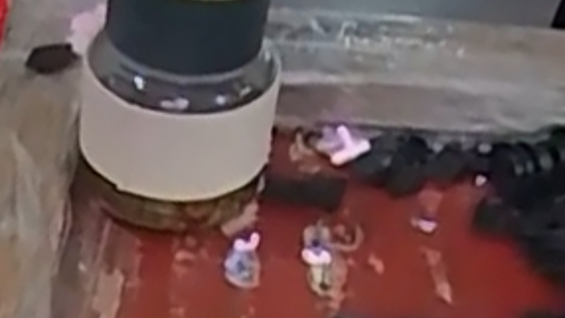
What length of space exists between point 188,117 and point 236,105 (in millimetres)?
20

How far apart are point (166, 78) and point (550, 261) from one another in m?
0.17

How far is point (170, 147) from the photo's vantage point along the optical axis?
1.433ft

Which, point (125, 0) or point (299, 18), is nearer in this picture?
point (125, 0)

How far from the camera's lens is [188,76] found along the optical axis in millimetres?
431

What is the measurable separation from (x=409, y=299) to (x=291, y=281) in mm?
49

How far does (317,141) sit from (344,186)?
1.22 inches

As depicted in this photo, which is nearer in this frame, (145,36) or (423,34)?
(145,36)

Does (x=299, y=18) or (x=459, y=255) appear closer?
(x=459, y=255)

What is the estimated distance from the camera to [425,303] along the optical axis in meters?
0.47

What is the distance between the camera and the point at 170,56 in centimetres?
42.8

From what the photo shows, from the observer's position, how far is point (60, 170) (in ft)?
1.55

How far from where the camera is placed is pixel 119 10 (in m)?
0.43

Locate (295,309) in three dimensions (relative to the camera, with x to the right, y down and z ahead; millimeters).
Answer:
(5, 58, 449)

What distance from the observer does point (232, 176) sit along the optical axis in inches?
17.88

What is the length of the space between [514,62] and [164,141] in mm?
200

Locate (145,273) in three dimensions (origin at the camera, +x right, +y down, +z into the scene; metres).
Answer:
(-0.054, 0.045, 0.453)

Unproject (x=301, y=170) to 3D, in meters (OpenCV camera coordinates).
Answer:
(0.008, 0.005, 0.528)

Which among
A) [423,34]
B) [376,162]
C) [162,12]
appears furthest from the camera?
[423,34]

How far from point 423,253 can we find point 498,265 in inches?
1.24

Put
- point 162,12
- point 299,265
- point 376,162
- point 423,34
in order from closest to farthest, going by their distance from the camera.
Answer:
point 162,12 → point 299,265 → point 376,162 → point 423,34

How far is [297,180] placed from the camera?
0.52 meters

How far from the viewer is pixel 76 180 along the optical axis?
0.47 meters
